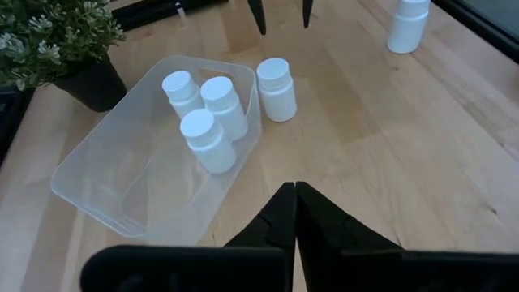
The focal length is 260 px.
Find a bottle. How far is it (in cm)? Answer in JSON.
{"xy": [209, 145], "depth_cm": 25.9}
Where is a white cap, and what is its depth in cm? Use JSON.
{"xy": [179, 85], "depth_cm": 29.8}
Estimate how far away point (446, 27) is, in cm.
37.1
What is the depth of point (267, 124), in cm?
33.4
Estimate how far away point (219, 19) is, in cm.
50.6
